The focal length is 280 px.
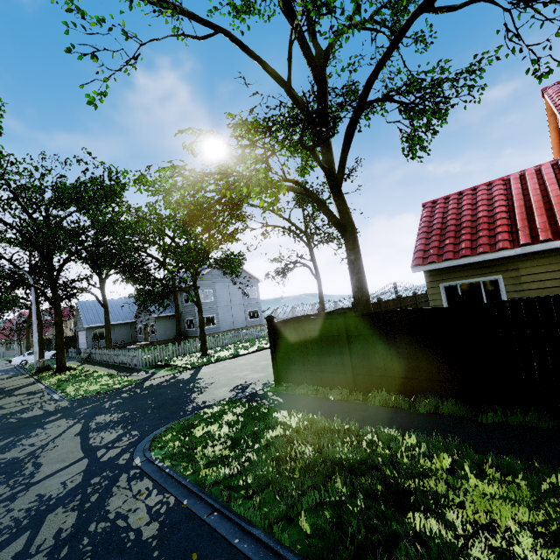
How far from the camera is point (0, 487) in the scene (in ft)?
17.3

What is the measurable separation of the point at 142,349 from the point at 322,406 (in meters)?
24.5

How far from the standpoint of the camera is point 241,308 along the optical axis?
3638 cm

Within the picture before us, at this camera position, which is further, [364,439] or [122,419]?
[122,419]

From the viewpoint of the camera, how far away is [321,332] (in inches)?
323

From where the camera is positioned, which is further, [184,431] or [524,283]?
[524,283]

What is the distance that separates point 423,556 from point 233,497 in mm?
2468

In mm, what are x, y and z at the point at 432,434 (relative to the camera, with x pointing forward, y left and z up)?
(4930, -2688, -2719)

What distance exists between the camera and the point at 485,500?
3.15m

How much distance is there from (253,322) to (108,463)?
31.8 meters

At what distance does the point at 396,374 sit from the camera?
22.0 ft

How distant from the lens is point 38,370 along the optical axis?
72.0 feet

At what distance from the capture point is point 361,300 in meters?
10.3

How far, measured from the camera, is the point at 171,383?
12.2m

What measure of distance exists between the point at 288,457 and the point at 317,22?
37.3 ft

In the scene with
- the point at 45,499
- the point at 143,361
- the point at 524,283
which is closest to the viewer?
the point at 45,499

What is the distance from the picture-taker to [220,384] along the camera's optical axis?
35.6ft

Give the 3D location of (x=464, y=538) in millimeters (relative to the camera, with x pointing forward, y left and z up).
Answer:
(2904, -1910, -2682)

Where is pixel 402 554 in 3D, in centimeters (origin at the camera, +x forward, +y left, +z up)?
(285, -124, -280)

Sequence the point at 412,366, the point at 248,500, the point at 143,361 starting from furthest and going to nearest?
1. the point at 143,361
2. the point at 412,366
3. the point at 248,500

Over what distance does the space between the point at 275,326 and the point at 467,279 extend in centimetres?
750

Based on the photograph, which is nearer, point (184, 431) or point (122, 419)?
point (184, 431)

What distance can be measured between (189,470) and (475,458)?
4.63 metres
